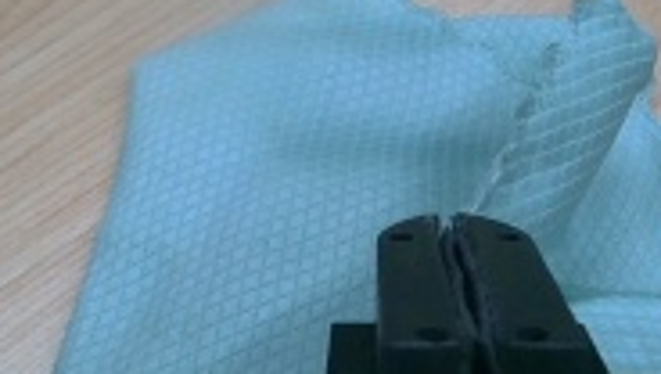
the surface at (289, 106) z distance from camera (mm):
169
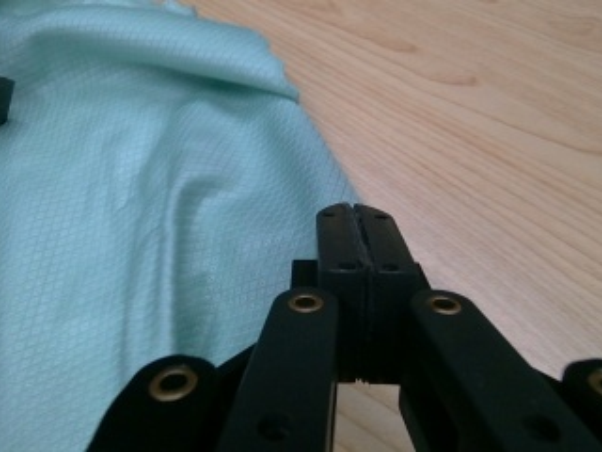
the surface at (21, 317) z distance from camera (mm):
143
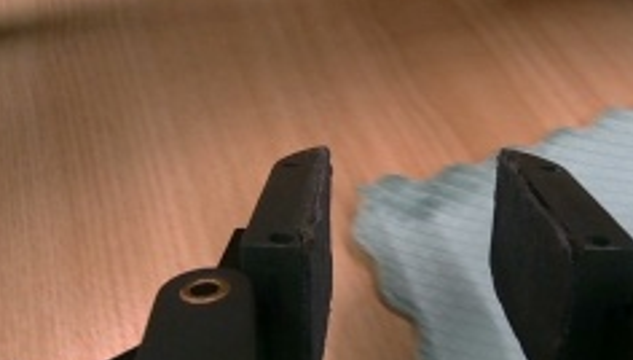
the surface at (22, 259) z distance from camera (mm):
135
